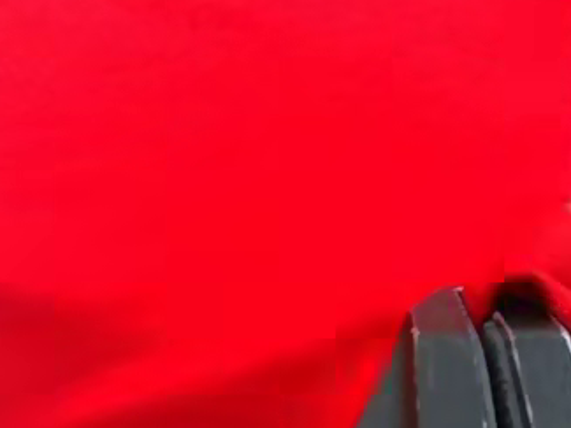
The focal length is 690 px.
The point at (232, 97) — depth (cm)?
21.9 cm

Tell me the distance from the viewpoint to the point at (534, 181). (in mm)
200 mm

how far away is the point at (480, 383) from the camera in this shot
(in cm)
6.5 cm

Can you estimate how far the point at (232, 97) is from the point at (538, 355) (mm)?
166 mm

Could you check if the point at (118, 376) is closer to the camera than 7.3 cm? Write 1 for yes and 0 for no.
0

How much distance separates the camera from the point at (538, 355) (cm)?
6.6 cm

